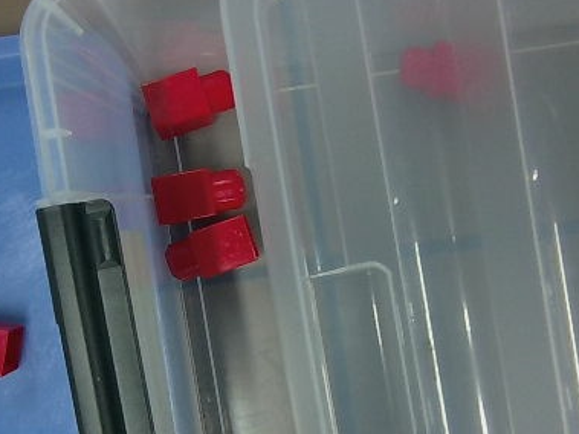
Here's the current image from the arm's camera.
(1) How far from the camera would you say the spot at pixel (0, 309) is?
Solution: About 18.8in.
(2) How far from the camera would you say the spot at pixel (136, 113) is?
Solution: About 17.8in.
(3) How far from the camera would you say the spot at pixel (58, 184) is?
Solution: About 12.3in.
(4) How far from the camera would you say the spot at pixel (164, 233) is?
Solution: About 17.8in.
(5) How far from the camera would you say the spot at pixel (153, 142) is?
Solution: About 18.4in.
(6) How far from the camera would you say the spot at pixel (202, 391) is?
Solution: About 18.8in.
